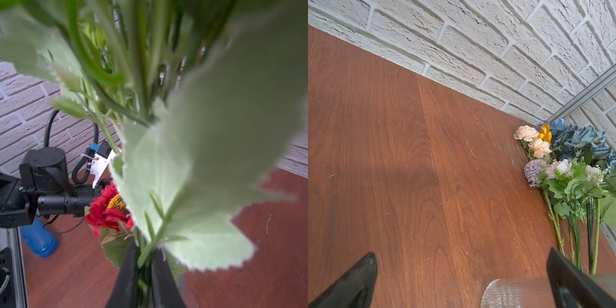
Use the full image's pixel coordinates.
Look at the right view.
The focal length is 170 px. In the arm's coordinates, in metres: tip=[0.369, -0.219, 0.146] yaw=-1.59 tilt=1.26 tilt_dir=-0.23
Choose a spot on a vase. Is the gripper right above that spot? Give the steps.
Vase: at (514, 292)
Spot straight below the gripper: (391, 288)
Offset right in the image ≈ 0.158 m
Offset up in the image ≈ 0.003 m
Image right, in the arm's axes = (cos(yaw), sin(yaw)) = (cos(-1.59), sin(-1.59)) = (-0.019, -1.000)
Image up, in the arm's axes = (-sin(yaw), cos(yaw)) = (1.000, -0.019)
Move = offset right × image right + offset up × image up = 0.158 × (-0.019, -1.000) + 0.003 × (1.000, -0.019) = (0.000, -0.158) m
Target = tip + move = (0.369, -0.219) + (0.000, -0.158) = (0.369, -0.377) m
Distance to move = √(0.000² + (-0.158)²) = 0.158 m
Lined up (within 0.02 m)? 0.158 ≥ 0.02, so no
